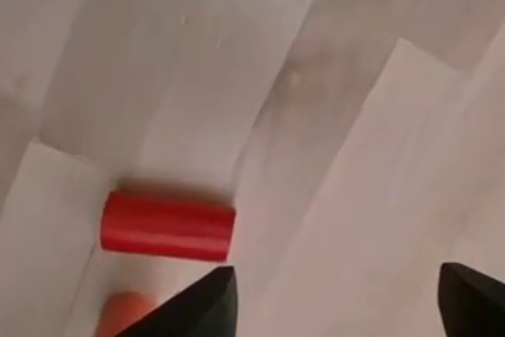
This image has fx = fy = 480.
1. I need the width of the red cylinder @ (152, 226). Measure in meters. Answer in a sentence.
That'd be about 0.028 m.
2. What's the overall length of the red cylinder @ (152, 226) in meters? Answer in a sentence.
I'd guess 0.059 m.
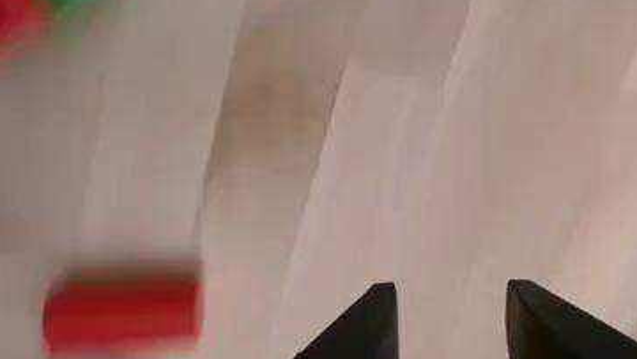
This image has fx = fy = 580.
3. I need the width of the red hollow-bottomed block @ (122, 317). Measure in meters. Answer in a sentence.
That'd be about 0.029 m.
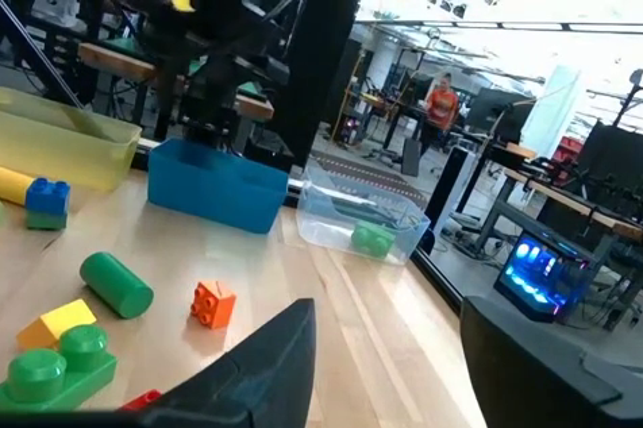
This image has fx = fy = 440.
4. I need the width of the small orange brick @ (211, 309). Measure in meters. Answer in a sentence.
That'd be about 0.034 m.
